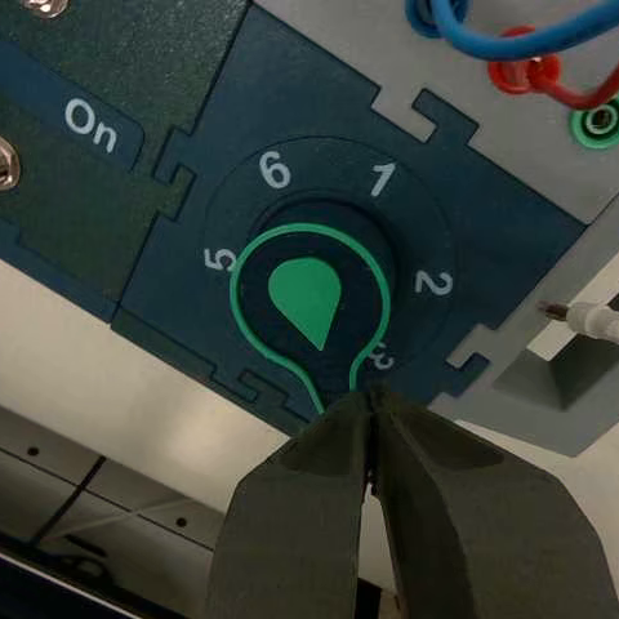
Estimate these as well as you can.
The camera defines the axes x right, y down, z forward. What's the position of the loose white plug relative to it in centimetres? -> (5.8, 0.3, 12.2)
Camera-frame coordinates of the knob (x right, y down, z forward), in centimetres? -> (-0.7, -0.2, 13.8)
